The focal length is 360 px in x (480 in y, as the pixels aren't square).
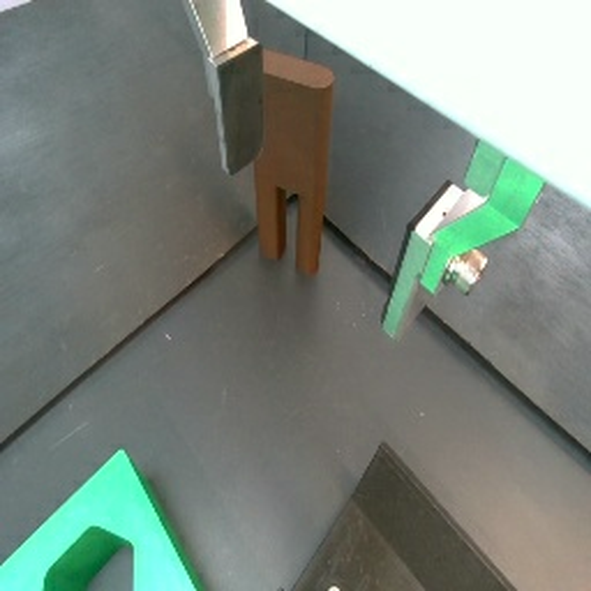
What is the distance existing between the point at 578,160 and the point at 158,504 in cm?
27.2

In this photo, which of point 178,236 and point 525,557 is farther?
point 178,236

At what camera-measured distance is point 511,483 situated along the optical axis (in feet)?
0.891

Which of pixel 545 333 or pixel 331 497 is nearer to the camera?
pixel 331 497

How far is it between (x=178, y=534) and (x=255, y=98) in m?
0.225

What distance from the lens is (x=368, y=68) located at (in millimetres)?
371

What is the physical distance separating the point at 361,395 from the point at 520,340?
0.444 feet

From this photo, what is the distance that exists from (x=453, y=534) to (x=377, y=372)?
0.114 m

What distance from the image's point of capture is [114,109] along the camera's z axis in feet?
1.016

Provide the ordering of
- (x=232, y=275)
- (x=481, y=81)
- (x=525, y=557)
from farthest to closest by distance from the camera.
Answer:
(x=232, y=275) > (x=525, y=557) > (x=481, y=81)

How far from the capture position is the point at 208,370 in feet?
1.036

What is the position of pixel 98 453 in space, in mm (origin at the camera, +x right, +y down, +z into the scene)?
(-149, 92, 281)

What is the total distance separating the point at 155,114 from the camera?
12.90 inches

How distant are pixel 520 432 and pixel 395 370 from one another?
0.104 m

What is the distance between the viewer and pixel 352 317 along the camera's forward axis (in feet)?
1.121

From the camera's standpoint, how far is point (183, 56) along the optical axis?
0.338 metres

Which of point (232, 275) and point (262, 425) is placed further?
point (232, 275)

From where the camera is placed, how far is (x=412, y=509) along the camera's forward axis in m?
0.237

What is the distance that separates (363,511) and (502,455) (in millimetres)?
119

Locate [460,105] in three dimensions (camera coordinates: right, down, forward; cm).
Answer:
(3.5, -2.9, 7.3)

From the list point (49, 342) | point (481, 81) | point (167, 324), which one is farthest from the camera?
point (167, 324)

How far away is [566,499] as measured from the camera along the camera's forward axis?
10.49 inches

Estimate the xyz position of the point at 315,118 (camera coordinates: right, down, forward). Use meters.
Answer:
(0.019, -0.097, 0.259)
